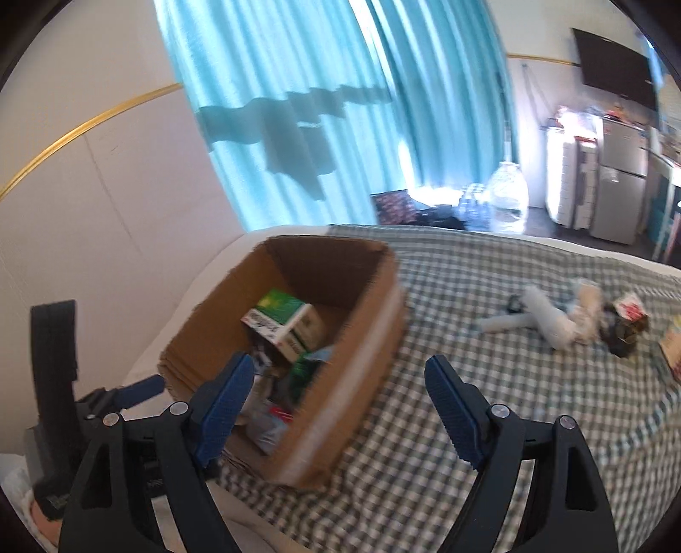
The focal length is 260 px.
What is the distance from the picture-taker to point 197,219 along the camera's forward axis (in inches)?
26.00

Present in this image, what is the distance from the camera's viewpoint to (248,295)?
39.7 centimetres

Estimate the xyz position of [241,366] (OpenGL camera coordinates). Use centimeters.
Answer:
(-4.1, -3.3, -9.8)

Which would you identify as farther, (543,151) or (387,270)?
(543,151)

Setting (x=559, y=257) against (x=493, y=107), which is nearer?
(x=559, y=257)

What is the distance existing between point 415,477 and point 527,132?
80.64 inches

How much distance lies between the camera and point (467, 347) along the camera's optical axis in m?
0.325

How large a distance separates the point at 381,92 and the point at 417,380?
6.417ft

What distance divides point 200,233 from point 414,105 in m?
1.813

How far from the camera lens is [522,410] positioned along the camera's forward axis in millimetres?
232

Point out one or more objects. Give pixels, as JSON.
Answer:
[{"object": "red-and-white packet", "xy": [632, 304]}]

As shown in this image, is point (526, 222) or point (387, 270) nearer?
point (387, 270)

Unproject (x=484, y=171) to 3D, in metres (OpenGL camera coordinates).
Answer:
(1.123, 0.888, -1.691)

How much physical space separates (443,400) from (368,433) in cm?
22.7

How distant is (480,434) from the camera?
0.063m

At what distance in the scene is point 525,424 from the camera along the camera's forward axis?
61 mm

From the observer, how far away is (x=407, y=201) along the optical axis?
5.672 ft

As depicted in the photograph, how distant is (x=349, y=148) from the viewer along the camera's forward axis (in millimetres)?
1251
